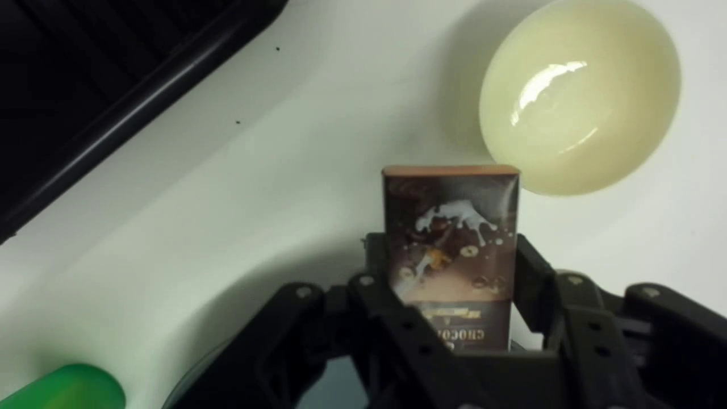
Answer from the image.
Input: How much depth separates the small brown chocolate carton @ (454,244) from the black tray @ (130,101) (cm)?
Output: 3.2cm, approximately.
Input: As seen in the photo, which lies farther from the camera: the spot at pixel (566,122) or the spot at pixel (437,281)?
Output: The spot at pixel (566,122) is deeper.
Input: If you measured from the camera, would the spot at pixel (418,204) or the spot at pixel (356,41) be closer?
Output: The nearer one is the spot at pixel (418,204).
Input: Using depth, how far is the spot at pixel (566,122) from the black tray @ (130,101) (cm)?
Output: About 19.7cm.
Input: At what distance from the camera does the spot at pixel (406,137) appear (cm)?
Output: 20.8cm, roughly.
Input: What's the camera depth reading for the spot at pixel (270,272) (cm)?
Output: That's 23.2cm.
Input: Can you tell how far the spot at pixel (208,68) is from the camera (cm)?
Output: Estimated at 17.5cm.
